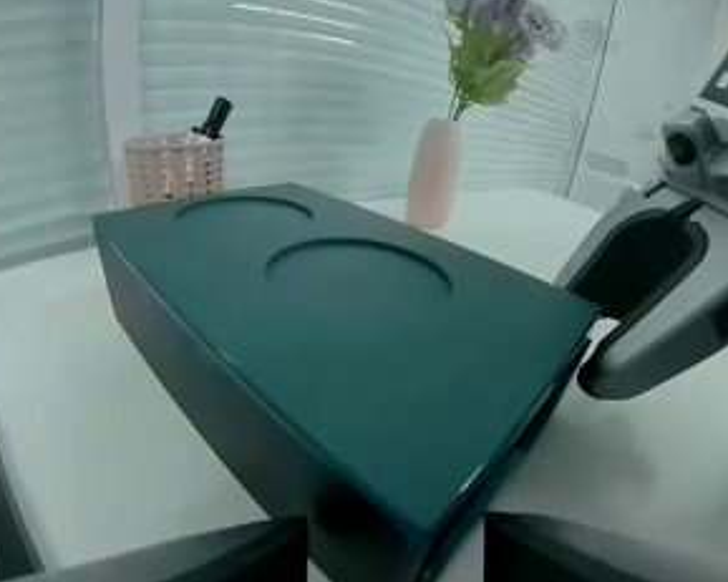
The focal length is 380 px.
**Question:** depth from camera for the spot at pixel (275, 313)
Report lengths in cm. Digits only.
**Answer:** 12.6

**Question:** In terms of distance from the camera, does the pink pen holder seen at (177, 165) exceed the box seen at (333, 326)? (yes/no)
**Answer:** yes

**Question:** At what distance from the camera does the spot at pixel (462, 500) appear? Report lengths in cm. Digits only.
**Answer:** 8.6

